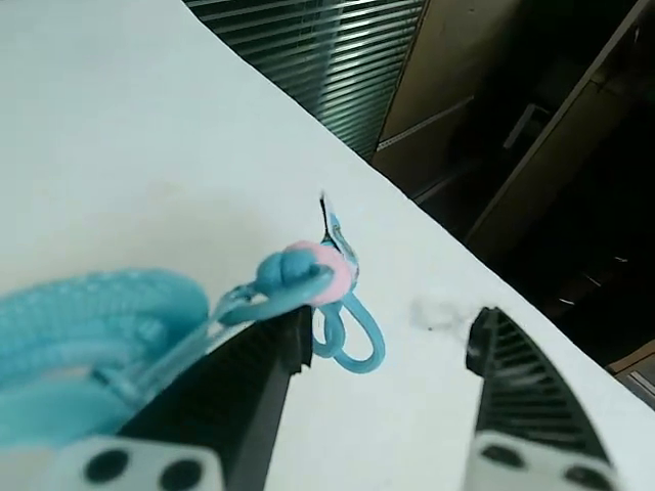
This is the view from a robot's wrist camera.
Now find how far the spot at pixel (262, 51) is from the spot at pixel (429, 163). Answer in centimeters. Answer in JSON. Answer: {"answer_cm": 99.6}
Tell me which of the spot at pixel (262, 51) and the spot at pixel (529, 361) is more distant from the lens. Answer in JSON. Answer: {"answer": "spot at pixel (262, 51)"}
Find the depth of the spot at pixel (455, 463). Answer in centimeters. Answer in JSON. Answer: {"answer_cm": 28.7}
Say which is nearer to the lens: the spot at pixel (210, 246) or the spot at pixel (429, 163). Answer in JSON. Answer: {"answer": "spot at pixel (210, 246)"}
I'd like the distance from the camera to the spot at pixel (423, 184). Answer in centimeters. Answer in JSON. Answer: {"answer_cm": 178.2}
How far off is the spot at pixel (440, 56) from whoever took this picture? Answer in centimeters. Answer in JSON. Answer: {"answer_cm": 127.2}
